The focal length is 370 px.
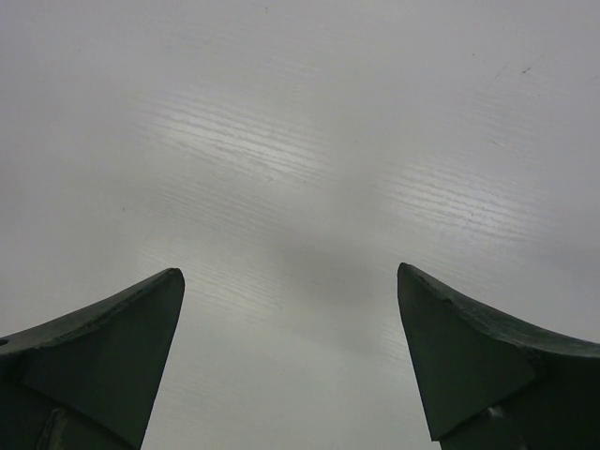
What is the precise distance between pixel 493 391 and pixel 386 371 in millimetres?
221

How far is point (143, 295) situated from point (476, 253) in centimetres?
22.9

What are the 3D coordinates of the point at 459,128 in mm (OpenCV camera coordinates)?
(109, -68, 254)

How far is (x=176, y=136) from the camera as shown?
0.28 meters

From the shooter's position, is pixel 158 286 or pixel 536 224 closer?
pixel 158 286

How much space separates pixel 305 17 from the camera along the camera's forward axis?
0.840 feet

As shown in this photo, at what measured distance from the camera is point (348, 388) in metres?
0.29

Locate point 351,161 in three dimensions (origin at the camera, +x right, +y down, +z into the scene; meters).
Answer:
(0.035, -0.047, 0.265)

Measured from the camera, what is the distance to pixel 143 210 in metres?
0.28

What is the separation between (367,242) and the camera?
27.1cm

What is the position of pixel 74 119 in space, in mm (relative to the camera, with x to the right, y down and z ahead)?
(-174, -83, 281)

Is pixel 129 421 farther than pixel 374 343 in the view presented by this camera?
No

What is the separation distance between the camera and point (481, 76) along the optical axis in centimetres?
24.9

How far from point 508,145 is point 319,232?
0.472ft

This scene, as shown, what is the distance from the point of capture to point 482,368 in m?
0.08

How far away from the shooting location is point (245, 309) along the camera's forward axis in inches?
11.28

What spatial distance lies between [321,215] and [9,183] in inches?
9.83

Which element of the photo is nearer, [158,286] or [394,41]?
[158,286]

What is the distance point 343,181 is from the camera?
0.876ft

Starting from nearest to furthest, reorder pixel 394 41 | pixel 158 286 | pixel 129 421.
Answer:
pixel 129 421
pixel 158 286
pixel 394 41

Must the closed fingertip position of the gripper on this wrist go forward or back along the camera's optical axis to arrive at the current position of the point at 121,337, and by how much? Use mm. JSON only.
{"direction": "back", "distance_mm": 50}

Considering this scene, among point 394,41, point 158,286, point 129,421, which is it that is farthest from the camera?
point 394,41

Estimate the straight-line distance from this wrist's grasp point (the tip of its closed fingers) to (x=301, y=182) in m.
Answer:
0.13

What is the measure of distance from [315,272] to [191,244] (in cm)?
9.7

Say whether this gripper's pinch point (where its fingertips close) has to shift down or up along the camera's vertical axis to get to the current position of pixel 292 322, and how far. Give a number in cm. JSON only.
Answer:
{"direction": "down", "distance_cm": 5.4}

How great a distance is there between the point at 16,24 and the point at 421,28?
11.72 inches

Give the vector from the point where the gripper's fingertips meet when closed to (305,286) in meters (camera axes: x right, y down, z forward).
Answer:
(0.008, 0.025, 0.130)
